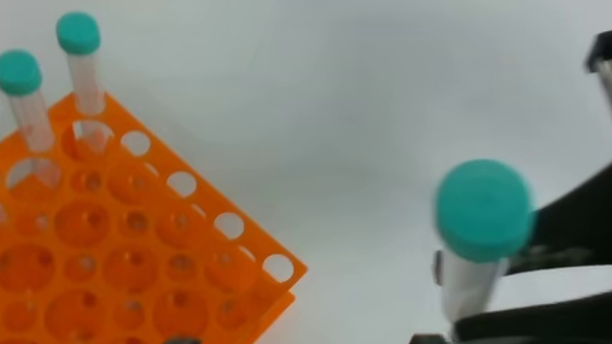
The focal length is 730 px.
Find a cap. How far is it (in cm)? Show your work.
Position in the image: (484, 211)
Opposite edges: (476, 161), (490, 260)
Size in the image = sqrt((490 - 476)^2 + (260 - 161)^2) = 100 px
Real size: about 2.1 cm
Depth = focal length * real size / size in the image = 730 * 2.1 / 100 = 15.3 cm
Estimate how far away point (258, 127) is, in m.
0.478
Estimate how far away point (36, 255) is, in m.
0.365
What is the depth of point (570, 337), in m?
0.208
